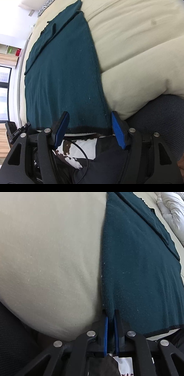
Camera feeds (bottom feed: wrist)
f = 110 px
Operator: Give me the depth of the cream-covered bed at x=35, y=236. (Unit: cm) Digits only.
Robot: 9.9
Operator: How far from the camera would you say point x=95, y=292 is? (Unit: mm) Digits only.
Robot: 119
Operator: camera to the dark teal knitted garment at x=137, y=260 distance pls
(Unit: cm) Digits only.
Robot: 17.3
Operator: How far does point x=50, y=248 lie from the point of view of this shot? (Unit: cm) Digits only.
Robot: 10.6
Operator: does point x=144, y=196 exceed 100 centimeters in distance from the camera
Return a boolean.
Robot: False
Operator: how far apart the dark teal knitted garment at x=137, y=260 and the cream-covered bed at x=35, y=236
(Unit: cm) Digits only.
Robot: 16.1
